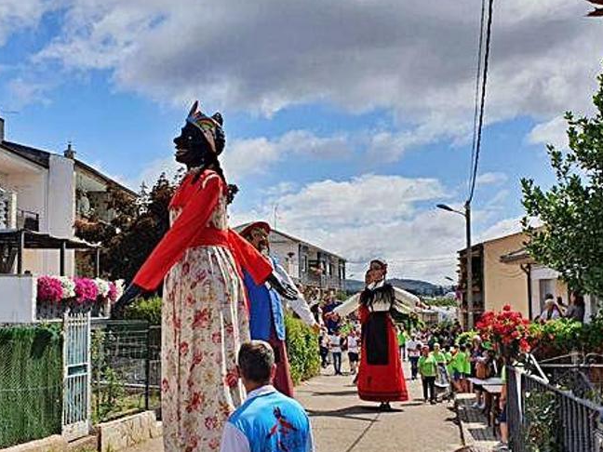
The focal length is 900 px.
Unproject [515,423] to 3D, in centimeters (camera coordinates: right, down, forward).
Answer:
(184, 169, 769)

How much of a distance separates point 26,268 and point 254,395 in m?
32.3

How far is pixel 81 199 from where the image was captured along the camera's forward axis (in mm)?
43101

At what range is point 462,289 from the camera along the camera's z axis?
55.0 meters

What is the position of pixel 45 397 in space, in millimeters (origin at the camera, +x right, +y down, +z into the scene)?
(-2690, 1801, 9375)

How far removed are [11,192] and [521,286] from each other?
2825 cm

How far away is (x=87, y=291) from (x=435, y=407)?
41.0ft

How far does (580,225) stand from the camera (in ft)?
38.3

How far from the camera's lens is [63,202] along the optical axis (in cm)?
3795

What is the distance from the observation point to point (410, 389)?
70.5 ft

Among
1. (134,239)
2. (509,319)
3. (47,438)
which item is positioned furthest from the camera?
(134,239)

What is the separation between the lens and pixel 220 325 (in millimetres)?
5457

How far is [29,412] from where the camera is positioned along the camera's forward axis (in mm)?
9062

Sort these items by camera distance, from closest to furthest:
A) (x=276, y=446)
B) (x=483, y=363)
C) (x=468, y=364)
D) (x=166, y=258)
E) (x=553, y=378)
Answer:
1. (x=276, y=446)
2. (x=166, y=258)
3. (x=553, y=378)
4. (x=483, y=363)
5. (x=468, y=364)

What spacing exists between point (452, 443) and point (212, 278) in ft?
19.2

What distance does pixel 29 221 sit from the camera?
36409 mm

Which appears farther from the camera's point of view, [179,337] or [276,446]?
[179,337]

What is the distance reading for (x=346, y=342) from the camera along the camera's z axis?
98.8 ft

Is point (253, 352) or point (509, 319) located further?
point (509, 319)

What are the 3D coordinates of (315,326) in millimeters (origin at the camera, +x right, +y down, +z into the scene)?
(119, 837, 7431)

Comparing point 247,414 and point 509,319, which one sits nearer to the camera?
point 247,414

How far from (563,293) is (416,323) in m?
15.8

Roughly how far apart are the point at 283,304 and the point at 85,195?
1468 inches
